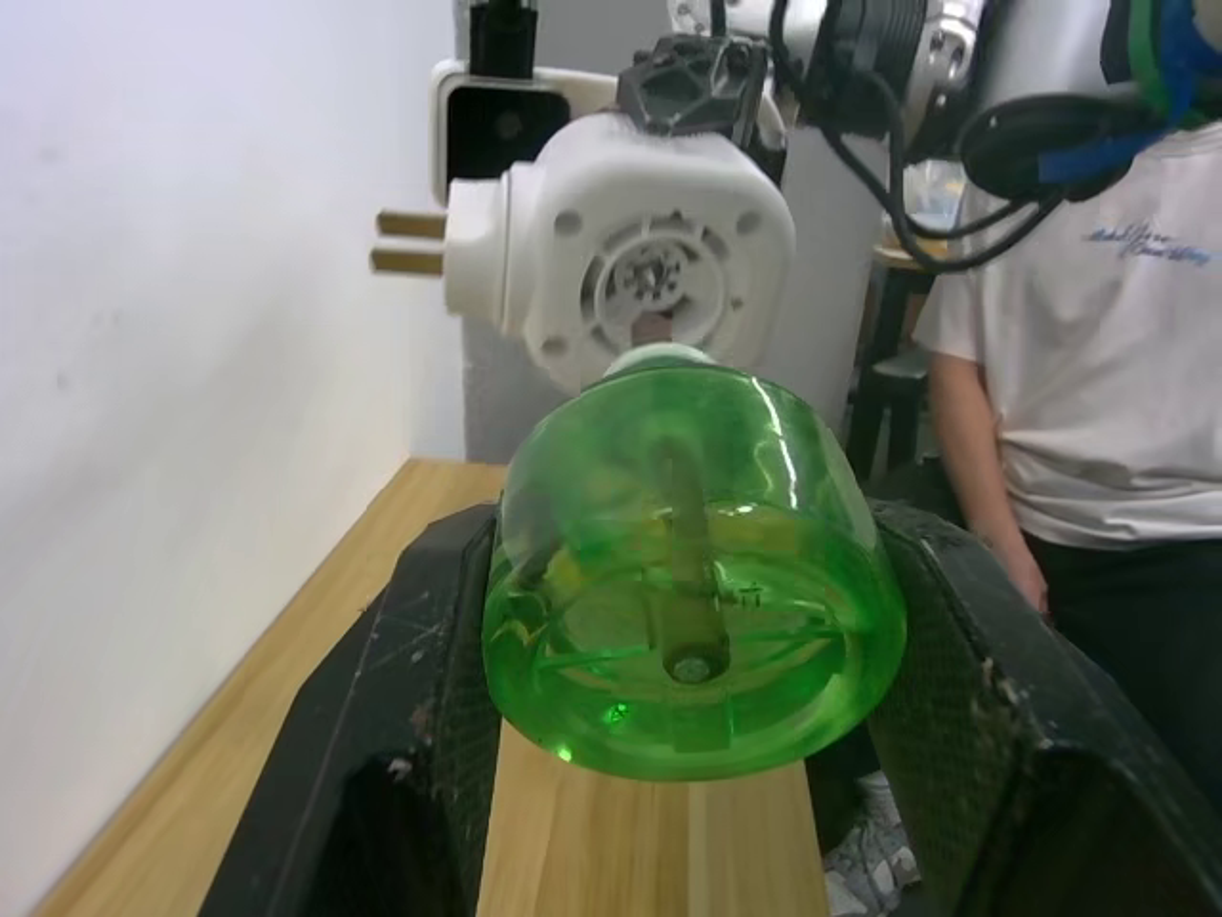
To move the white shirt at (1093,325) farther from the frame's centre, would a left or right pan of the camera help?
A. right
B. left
B.
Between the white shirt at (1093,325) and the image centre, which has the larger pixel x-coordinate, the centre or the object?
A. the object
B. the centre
A.
